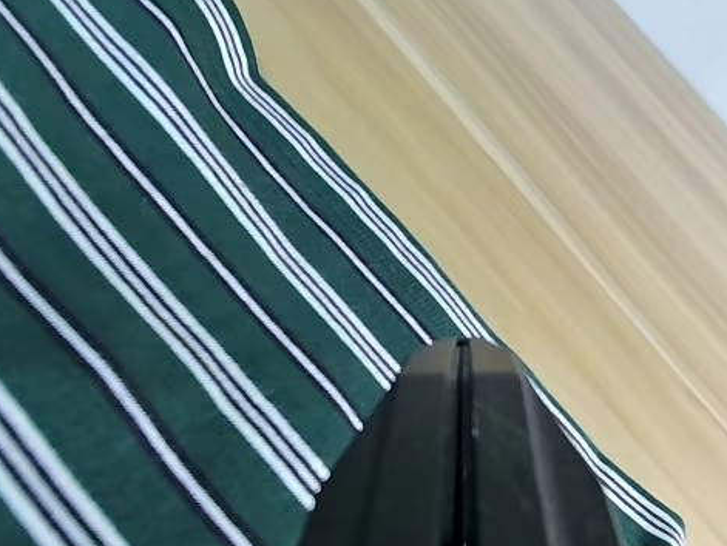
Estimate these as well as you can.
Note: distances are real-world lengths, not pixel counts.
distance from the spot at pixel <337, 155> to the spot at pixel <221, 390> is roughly 12 cm
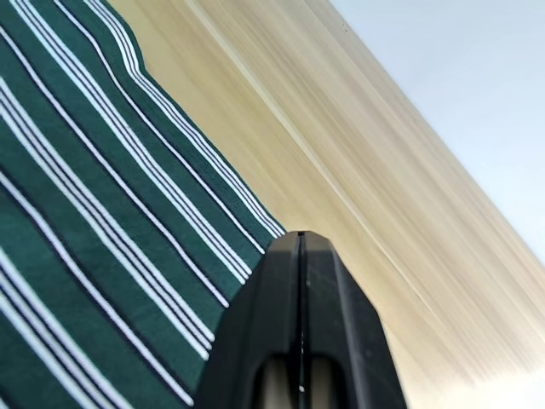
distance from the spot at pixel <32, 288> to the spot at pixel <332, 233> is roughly 20 cm
